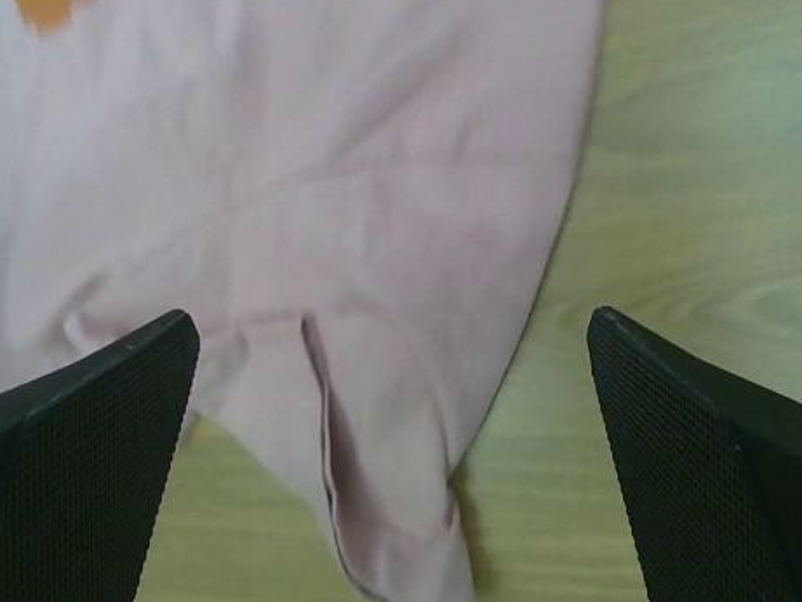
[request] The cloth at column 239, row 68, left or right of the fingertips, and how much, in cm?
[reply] Left: 6.8 centimeters
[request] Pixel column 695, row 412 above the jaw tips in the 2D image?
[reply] No
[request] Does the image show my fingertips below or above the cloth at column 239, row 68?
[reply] Below
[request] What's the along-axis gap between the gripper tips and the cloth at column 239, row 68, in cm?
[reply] 16.2 centimeters
